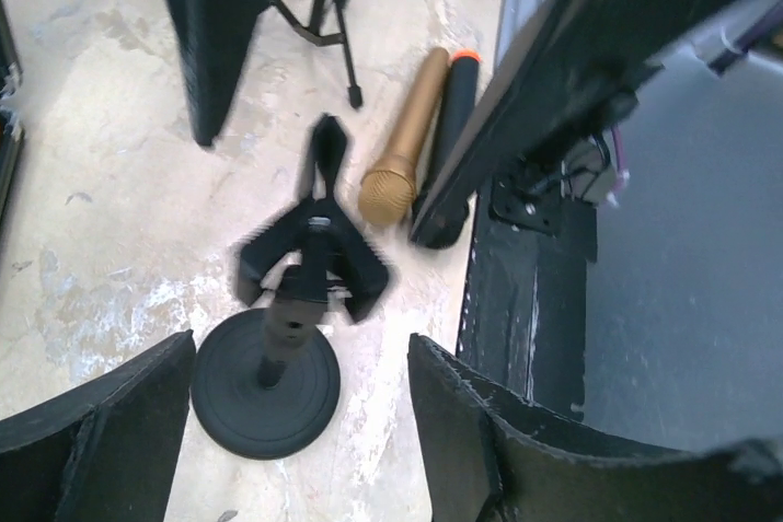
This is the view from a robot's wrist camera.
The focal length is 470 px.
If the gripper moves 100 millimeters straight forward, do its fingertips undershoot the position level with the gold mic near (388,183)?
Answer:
yes
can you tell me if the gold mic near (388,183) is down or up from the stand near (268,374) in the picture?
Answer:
up
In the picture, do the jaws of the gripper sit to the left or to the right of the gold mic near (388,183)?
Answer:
left
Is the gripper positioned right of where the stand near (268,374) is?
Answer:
yes
